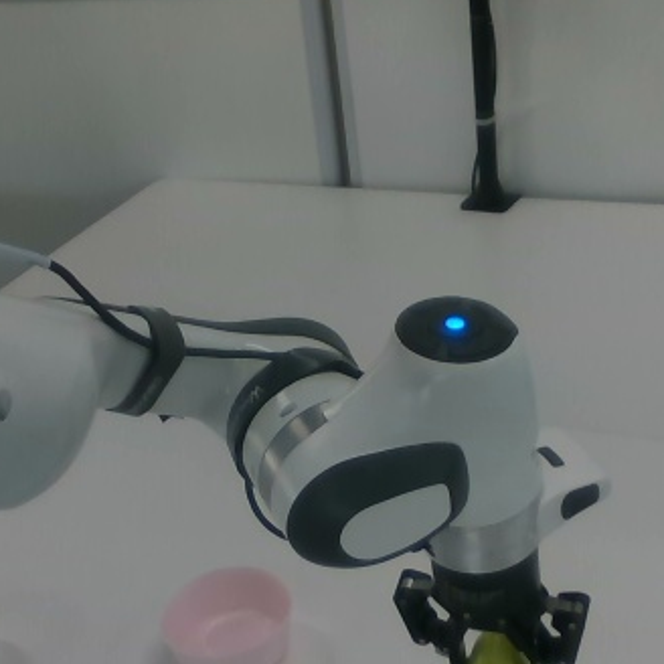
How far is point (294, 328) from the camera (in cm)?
77.8
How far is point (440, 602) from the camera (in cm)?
88.8
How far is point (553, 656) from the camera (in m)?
0.899
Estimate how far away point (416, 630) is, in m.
0.922
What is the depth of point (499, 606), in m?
0.832
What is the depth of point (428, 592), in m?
0.895
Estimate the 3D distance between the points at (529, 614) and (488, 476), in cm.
17.0
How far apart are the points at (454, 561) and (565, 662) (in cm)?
15.5
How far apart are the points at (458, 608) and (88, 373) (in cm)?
35.1
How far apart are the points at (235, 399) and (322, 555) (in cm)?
11.6
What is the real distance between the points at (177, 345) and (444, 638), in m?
0.331
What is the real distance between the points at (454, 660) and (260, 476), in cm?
28.8
